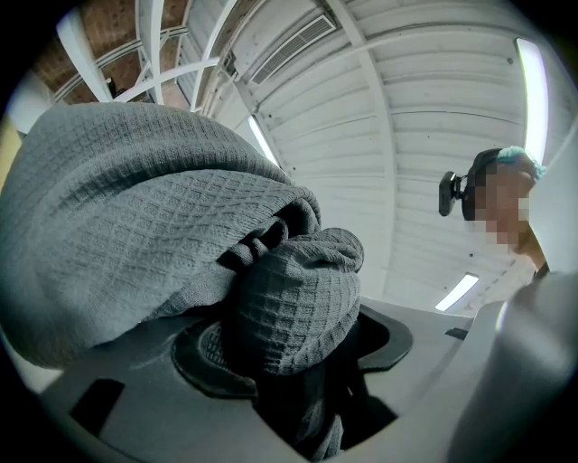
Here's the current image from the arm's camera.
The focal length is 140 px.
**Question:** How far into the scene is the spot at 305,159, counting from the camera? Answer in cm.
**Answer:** 189.2 centimeters

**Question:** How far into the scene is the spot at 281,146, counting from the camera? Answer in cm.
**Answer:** 199.1 centimeters

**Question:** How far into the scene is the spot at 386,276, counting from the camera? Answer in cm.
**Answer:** 225.1 centimeters

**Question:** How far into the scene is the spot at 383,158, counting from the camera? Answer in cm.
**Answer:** 115.3 centimeters

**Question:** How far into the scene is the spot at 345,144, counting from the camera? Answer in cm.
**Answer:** 133.3 centimeters

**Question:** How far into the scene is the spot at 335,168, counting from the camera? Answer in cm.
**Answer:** 166.9 centimeters

